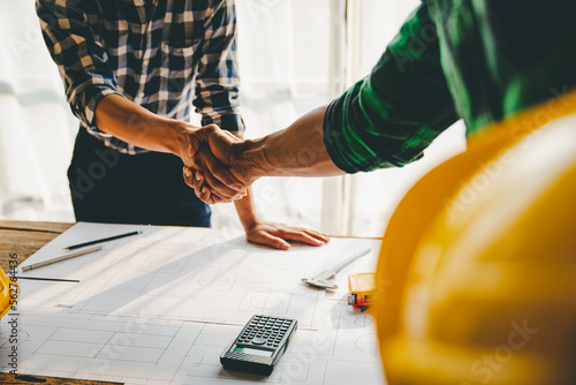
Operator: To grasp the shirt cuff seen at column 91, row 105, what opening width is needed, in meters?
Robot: ~0.10m
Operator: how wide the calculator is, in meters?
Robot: ~0.07m
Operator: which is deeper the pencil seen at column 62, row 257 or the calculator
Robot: The pencil
